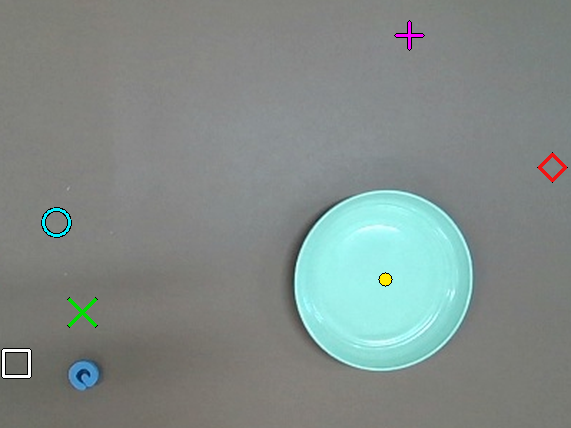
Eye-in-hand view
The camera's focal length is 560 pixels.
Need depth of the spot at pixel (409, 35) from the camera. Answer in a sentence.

The spot at pixel (409, 35) sits 62.7 centimetres from the camera.

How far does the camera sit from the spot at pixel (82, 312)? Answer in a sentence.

From where the picture was taken, the spot at pixel (82, 312) is about 58.4 centimetres away.

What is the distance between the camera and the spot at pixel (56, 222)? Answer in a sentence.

The spot at pixel (56, 222) is at a depth of 57.8 centimetres.

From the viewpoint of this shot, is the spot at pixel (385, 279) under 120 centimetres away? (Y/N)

Y.

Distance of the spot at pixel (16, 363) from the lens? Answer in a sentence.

From where the picture was taken, the spot at pixel (16, 363) is about 57.5 centimetres away.

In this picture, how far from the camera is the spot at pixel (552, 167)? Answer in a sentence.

The camera is separated from the spot at pixel (552, 167) by 65.4 centimetres.

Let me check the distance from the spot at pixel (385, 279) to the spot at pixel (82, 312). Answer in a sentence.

As the crow flies, the spot at pixel (385, 279) to the spot at pixel (82, 312) is 33.8 centimetres.

